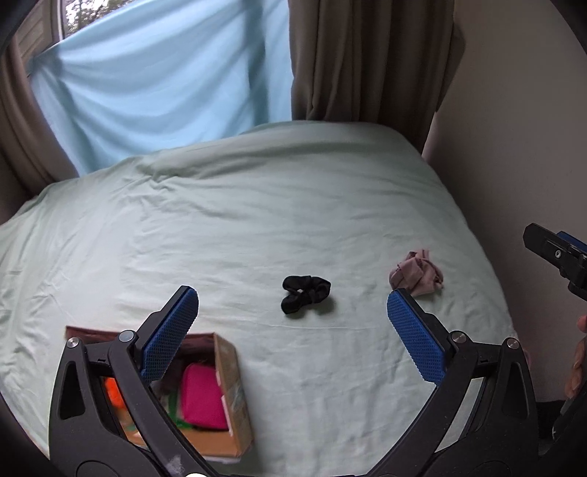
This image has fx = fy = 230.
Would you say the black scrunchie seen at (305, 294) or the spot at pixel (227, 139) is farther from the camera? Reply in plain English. My answer is the spot at pixel (227, 139).
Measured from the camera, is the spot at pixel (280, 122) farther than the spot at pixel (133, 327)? Yep
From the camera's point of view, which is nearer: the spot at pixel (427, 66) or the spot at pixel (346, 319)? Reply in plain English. The spot at pixel (346, 319) is closer.
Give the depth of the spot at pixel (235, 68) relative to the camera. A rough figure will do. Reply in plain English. Its depth is about 62 cm.
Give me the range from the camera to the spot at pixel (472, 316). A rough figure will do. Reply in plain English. The spot at pixel (472, 316) sits about 30 cm away.
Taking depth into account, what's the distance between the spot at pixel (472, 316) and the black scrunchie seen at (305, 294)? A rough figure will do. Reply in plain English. ~32 cm
